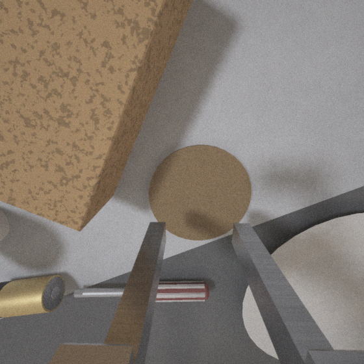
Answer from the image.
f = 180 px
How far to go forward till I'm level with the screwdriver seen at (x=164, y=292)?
3.7 centimeters
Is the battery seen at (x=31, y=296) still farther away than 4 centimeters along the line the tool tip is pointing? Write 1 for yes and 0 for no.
0
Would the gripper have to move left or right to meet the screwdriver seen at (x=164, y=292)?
left
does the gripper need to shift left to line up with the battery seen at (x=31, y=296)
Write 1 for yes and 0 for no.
1
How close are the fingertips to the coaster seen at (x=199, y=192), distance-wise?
4.8 centimeters
